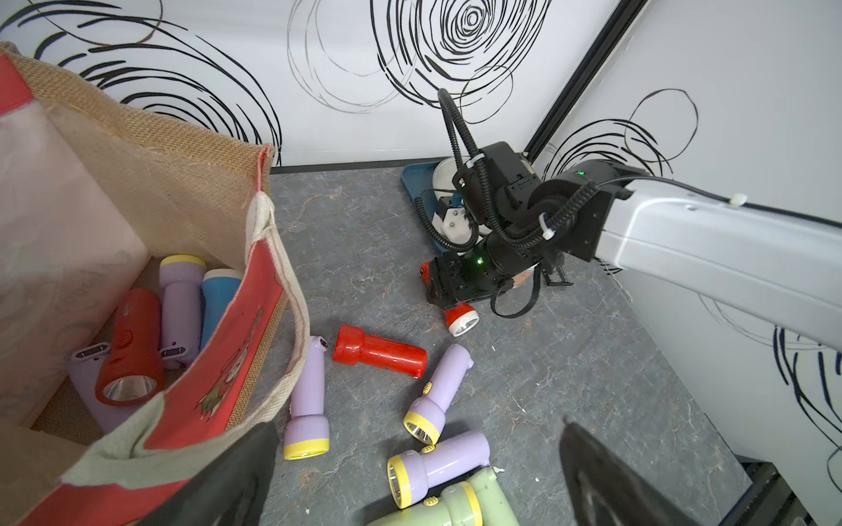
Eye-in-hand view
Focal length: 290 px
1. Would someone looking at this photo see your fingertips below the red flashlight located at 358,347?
yes
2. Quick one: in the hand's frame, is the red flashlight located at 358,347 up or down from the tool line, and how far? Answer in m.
down by 0.16 meters
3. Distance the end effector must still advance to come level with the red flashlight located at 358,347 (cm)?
22 centimeters
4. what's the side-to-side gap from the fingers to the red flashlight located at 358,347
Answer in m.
left by 0.07 meters
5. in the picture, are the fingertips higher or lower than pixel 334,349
lower
